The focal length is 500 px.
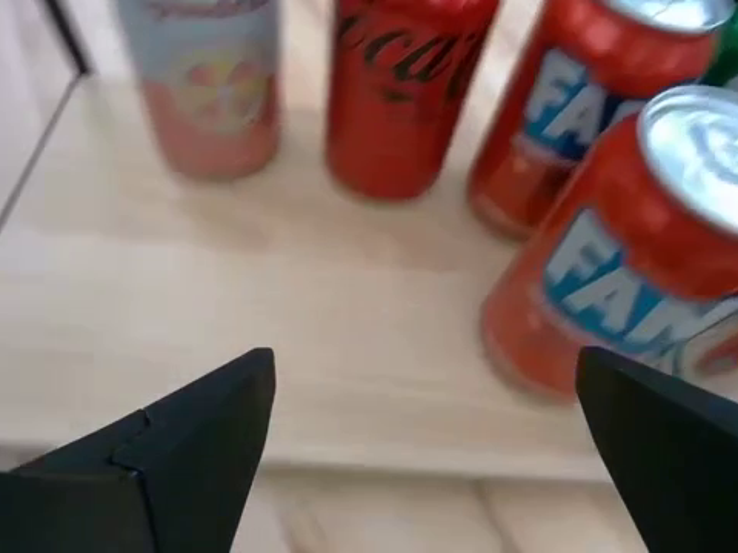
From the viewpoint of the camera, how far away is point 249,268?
0.758 feet

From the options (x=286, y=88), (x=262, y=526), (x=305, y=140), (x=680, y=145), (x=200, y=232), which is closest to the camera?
(x=680, y=145)

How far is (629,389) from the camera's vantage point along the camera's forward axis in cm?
8.6

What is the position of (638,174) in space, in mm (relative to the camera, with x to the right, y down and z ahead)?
(70, -27, 127)

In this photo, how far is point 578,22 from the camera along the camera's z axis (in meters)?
0.169

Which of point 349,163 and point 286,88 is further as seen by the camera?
point 286,88

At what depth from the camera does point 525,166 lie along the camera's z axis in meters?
0.216

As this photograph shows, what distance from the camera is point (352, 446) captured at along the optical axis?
196 millimetres

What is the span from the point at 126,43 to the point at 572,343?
0.201 meters

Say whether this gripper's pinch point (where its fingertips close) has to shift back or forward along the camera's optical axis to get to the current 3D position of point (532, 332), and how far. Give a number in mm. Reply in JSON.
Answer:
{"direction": "forward", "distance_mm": 74}

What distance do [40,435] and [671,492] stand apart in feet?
0.656

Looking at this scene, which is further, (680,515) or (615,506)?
(615,506)

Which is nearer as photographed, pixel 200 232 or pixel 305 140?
pixel 200 232

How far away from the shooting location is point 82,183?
243 mm

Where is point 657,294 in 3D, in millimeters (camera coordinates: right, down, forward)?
(80, 5, 134)

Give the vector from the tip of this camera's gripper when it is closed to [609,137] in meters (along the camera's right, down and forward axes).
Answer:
(0.055, -0.060, 0.033)

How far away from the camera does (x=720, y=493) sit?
66 millimetres

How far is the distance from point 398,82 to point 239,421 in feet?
0.484

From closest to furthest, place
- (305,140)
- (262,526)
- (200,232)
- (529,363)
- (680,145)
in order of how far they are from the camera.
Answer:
(680,145) < (529,363) < (262,526) < (200,232) < (305,140)

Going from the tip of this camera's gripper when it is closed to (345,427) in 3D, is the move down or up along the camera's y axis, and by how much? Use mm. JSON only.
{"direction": "down", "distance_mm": 41}

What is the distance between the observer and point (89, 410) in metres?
0.190

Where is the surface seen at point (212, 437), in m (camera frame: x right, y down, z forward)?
(-0.024, 0.025, 0.077)

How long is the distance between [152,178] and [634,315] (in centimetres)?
22.1

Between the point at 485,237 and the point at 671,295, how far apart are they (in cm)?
12.9

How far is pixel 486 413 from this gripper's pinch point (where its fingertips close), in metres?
0.113

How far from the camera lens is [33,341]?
0.201m

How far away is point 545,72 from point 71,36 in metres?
0.234
